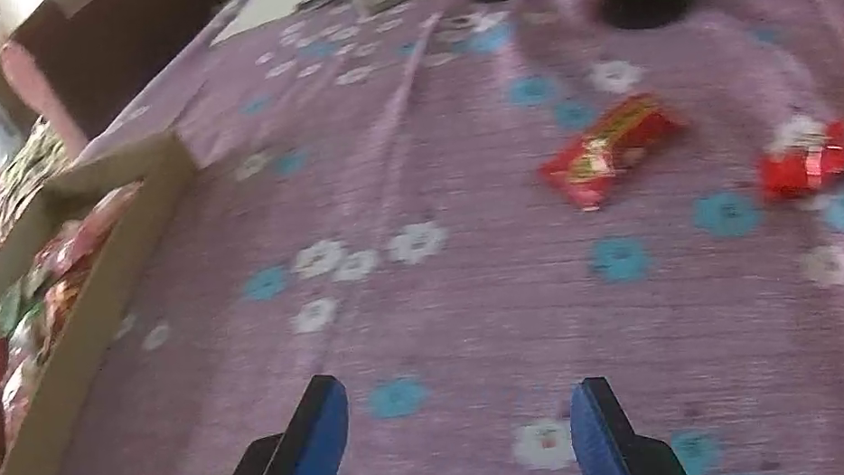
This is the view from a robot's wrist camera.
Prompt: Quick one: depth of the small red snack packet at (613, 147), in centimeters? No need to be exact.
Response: Roughly 22 cm

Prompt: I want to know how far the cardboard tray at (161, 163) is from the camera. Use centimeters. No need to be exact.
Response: Roughly 33 cm

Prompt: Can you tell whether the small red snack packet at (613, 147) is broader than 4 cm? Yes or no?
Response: No

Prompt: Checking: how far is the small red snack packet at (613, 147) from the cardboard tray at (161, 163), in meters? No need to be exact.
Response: Roughly 0.28 m

